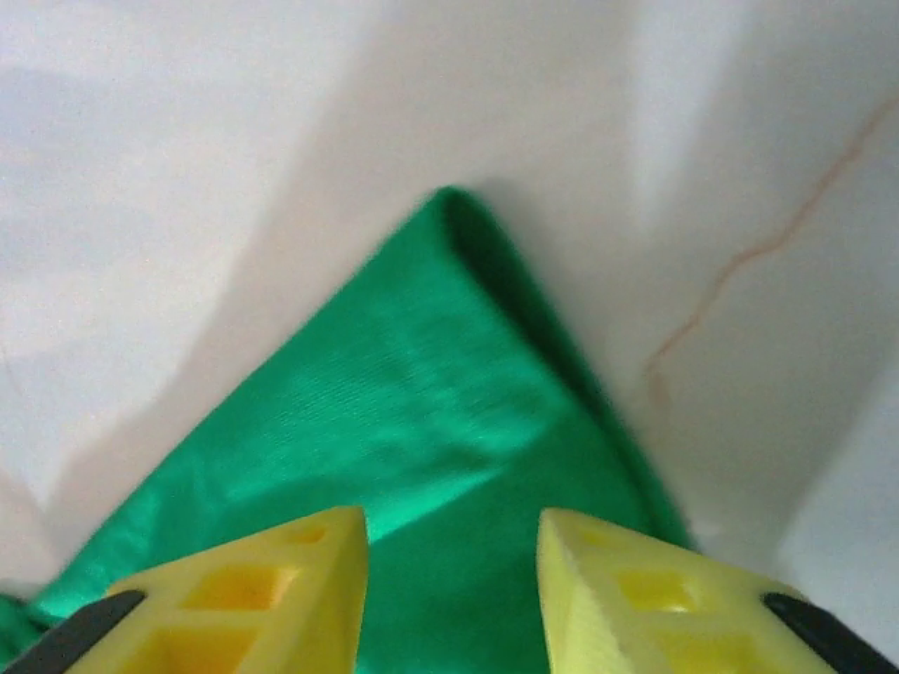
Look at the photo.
Query: What is the projected distance from the fingertips to the cloth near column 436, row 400 along the approach direction?
(a) 1.3 in
(b) 2.0 in
Result: a
Query: Vertically, in the tool's frame, how far is it from the tool tip's line to the cloth?
Result: 0.2 in up
